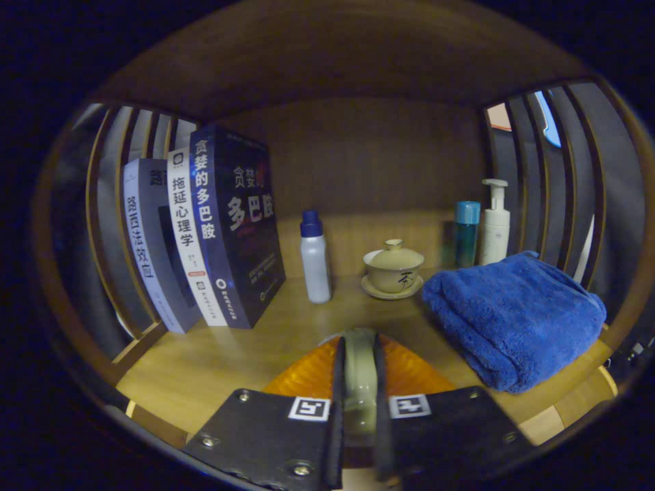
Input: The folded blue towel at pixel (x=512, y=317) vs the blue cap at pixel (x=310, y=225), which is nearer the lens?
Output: the folded blue towel
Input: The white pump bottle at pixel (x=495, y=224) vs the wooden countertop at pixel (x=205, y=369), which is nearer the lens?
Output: the wooden countertop
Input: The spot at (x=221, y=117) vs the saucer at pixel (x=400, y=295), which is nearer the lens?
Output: the saucer at pixel (x=400, y=295)
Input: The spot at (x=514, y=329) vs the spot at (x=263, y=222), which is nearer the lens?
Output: the spot at (x=514, y=329)
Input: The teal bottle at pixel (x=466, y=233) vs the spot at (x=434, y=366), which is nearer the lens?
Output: the spot at (x=434, y=366)
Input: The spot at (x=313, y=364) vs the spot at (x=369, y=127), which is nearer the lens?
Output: the spot at (x=313, y=364)
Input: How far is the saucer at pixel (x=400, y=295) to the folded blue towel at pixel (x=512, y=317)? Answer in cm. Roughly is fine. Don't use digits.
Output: fifteen centimetres
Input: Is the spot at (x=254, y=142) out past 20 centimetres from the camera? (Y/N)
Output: Y
